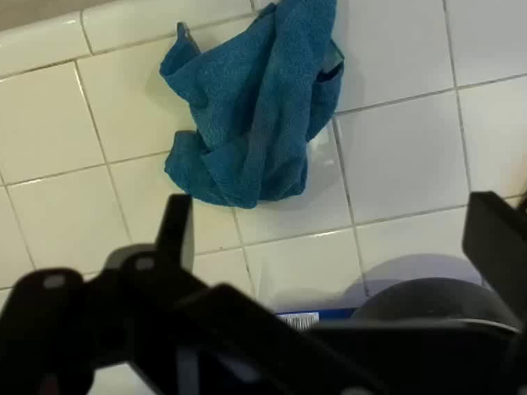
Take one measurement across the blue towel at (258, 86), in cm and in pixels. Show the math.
Actual span ≈ 14.2 cm
Opposite edges: (175, 91), (340, 83)
Apparent span = √((340 − 175)² + (91 − 83)²) = 165 px
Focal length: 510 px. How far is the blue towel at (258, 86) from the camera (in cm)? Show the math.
Depth = focal length × actual span / apparent span = 510 × 14.2 / 165 = 43.9 cm
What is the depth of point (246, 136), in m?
0.448
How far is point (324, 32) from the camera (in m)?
0.433
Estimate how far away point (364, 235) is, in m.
0.500
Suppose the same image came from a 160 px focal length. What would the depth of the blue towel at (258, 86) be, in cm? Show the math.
Depth = focal length × actual span / apparent span = 160 × 14.2 / 165 = 13.8 cm
